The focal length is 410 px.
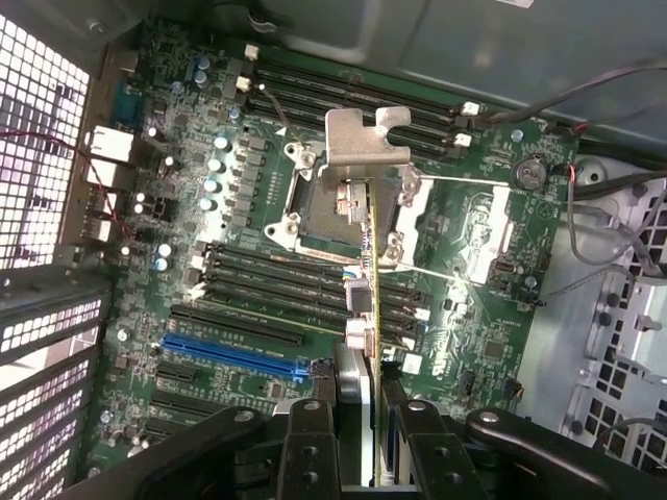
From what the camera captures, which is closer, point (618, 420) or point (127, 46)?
point (127, 46)

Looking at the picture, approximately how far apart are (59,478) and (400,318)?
245mm

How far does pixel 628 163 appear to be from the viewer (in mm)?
296

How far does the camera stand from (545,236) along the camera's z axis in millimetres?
282

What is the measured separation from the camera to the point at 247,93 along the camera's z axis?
0.259 metres

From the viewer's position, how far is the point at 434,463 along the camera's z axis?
81mm

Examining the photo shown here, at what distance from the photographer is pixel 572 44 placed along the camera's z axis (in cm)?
19.1

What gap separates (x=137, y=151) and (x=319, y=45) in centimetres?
13.3

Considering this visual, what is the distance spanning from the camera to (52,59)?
0.665ft

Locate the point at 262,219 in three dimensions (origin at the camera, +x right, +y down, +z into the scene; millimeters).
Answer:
(-47, -24, 275)

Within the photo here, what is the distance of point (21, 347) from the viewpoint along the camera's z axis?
19.7cm

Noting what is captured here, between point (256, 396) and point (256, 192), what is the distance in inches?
5.50

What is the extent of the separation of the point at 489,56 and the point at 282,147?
0.440 ft

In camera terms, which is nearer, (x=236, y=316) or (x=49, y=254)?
(x=49, y=254)

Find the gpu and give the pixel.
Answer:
(365, 246)

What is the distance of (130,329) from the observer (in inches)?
10.97

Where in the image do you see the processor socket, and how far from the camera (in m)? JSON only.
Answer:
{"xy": [312, 198], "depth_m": 0.273}

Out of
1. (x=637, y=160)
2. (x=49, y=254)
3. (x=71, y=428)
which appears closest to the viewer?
(x=49, y=254)

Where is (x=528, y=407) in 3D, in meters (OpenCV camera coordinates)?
(0.147, 0.115, 0.305)
